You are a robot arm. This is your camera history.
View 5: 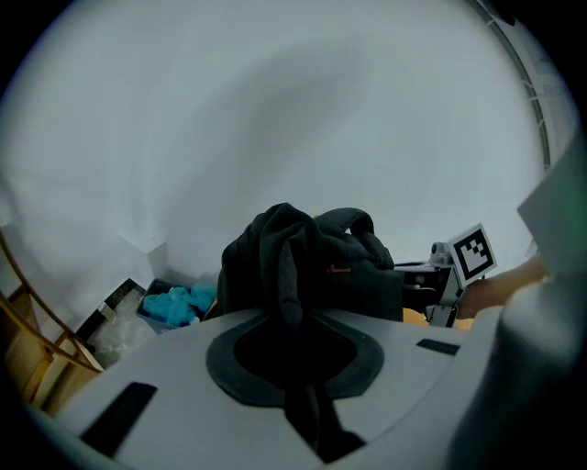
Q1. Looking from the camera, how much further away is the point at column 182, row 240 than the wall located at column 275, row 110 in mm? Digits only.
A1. 167

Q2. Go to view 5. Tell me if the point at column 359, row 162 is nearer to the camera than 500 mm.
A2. yes

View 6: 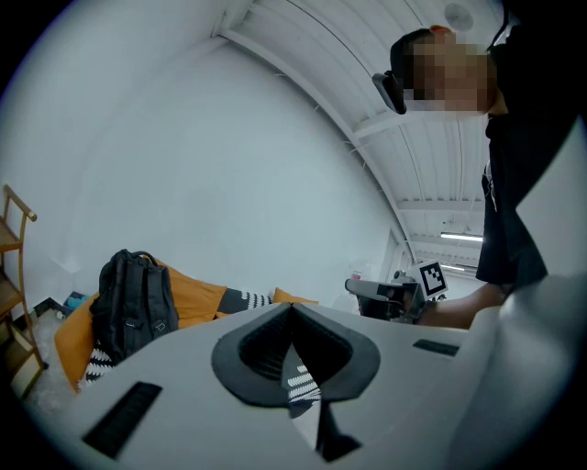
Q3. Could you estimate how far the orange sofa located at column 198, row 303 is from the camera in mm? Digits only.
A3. 613

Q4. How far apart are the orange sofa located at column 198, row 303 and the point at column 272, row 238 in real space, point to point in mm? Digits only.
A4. 692

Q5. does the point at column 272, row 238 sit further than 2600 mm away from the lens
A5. no

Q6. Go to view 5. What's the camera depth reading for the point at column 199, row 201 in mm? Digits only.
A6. 399

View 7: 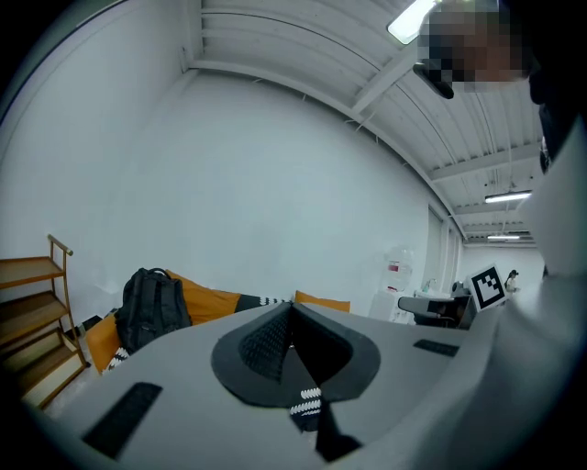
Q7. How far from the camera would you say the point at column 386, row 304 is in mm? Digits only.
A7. 1146

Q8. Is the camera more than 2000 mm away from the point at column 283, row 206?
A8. no

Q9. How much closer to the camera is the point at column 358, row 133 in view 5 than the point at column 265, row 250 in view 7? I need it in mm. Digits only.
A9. 703

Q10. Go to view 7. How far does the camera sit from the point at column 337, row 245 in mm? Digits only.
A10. 1199

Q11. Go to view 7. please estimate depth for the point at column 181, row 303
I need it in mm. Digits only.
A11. 541

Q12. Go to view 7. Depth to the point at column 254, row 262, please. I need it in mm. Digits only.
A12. 985

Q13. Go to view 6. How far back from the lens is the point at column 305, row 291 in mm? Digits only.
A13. 1347

